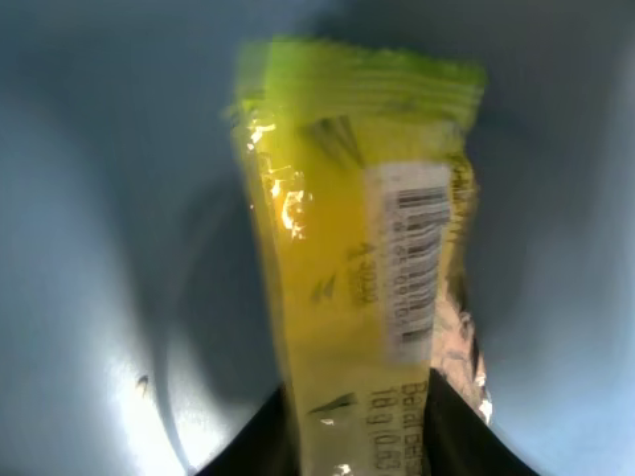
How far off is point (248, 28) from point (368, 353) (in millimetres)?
63

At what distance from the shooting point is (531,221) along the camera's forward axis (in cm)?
9.6

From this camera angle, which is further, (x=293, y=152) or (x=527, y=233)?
(x=527, y=233)

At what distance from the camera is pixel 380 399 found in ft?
0.25

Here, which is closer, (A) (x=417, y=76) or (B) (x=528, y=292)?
(A) (x=417, y=76)

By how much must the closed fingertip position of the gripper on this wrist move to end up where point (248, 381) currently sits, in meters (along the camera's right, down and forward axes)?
(-0.024, -0.002, 0.002)

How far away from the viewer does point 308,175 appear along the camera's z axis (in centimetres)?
7.5

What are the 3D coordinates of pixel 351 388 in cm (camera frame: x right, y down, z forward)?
(0.6, 2.6, 7.5)

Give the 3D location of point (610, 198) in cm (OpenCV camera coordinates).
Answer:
(6.9, -0.9, 9.5)

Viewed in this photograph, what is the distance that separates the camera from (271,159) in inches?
2.97

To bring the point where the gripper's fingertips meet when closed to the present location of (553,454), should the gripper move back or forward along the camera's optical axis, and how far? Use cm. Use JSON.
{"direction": "forward", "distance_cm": 1.8}

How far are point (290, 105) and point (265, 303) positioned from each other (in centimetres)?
4.1

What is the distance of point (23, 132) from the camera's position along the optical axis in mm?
82

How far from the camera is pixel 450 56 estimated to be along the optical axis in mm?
85

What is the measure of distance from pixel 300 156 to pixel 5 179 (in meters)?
0.05

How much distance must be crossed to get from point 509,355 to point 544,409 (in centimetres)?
2.1

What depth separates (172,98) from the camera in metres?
0.08

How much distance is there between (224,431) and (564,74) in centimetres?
11.0

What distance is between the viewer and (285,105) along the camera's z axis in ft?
0.25

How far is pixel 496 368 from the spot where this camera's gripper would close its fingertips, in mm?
37

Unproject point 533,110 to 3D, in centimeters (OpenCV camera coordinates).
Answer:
(4.8, -2.8, 9.0)

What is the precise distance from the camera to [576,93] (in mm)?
90

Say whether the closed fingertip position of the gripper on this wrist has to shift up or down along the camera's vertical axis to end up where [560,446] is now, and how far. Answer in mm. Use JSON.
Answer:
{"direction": "down", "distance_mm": 24}

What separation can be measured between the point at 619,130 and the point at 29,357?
0.441 feet
